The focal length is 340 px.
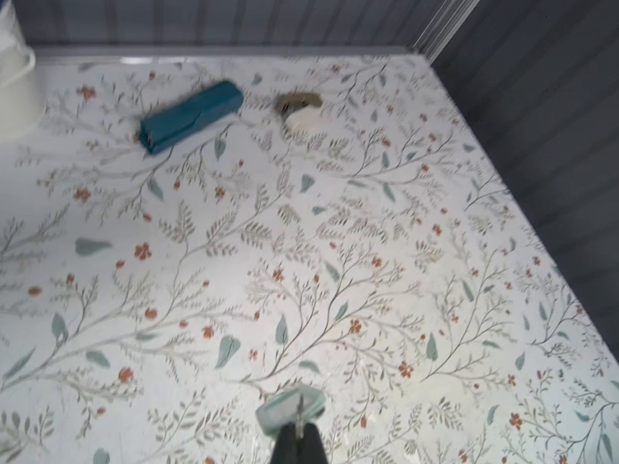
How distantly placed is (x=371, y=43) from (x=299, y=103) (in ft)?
0.975

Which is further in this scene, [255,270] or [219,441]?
[255,270]

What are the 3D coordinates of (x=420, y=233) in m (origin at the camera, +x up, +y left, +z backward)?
(-0.003, -0.159, -0.503)

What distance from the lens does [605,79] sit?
53.9cm

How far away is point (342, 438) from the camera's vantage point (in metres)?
0.340

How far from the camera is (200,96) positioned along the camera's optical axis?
0.412 meters

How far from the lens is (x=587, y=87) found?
21.93 inches

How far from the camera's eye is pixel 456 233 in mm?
532

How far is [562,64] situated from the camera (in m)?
0.577

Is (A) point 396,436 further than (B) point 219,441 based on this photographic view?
Yes

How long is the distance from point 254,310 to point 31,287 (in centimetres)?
20.1

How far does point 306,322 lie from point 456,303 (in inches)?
8.86

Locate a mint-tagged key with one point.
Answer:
(290, 408)

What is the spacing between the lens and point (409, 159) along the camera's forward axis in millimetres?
562

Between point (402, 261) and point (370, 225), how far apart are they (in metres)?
0.063

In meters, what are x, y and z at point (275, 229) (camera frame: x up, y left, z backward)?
(0.001, 0.042, -0.411)

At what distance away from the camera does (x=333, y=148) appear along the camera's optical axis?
0.507 metres

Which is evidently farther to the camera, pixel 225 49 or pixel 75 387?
pixel 225 49
